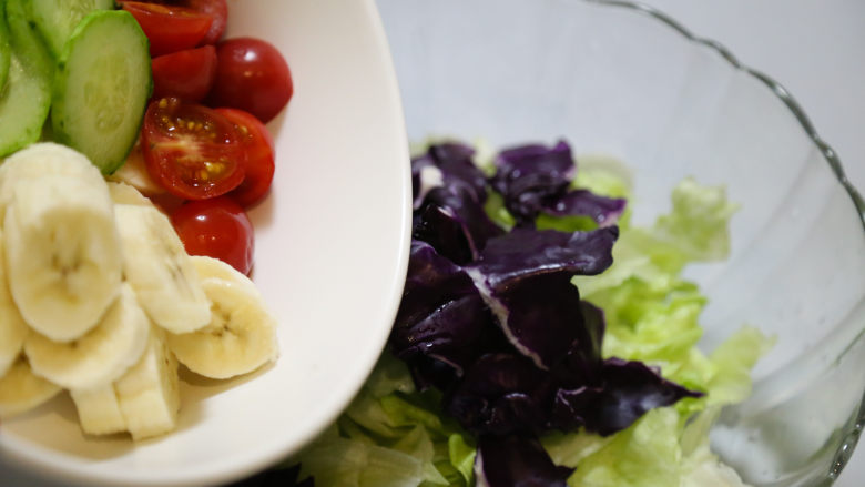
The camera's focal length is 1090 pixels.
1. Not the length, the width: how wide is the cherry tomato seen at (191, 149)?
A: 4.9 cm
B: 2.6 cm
B: 2.6 cm
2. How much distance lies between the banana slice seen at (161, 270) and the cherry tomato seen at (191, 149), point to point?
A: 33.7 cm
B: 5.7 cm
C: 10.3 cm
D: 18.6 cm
B: 5.7 cm
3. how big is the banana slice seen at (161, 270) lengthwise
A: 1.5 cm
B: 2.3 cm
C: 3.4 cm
C: 3.4 cm
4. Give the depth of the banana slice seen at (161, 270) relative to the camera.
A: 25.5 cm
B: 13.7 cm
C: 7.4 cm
A: 25.5 cm
